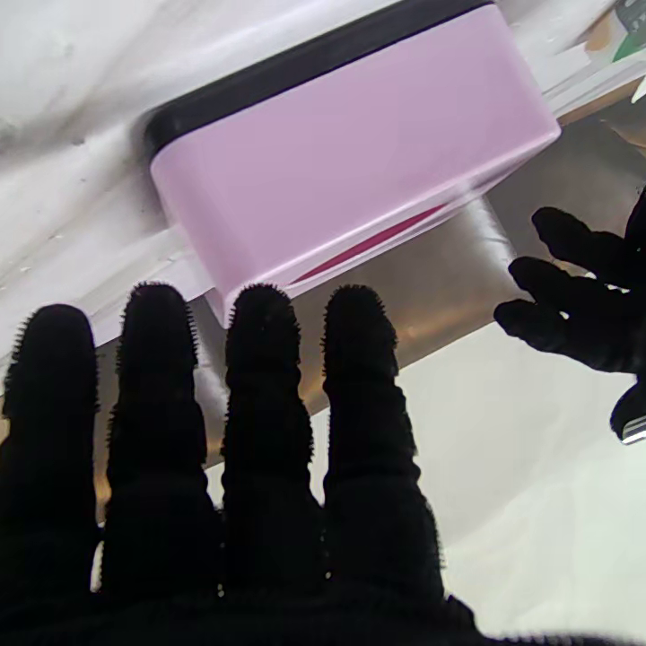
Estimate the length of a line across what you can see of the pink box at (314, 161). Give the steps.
Real size ≈ 16.1 cm
Edges: (175, 224), (526, 68)
Size in the image = √((526 − 175)² + (224 − 68)²) = 384 px
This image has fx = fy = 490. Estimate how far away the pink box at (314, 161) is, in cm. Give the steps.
Depth = focal length × real size ÷ size in the image = 490 × 16.1 ÷ 384 = 20.5 cm
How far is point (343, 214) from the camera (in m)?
0.192
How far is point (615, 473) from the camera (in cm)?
56.2
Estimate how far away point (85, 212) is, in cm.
23.4
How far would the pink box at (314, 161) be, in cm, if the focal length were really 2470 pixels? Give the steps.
Depth = focal length × real size ÷ size in the image = 2470 × 16.1 ÷ 384 = 103.6 cm
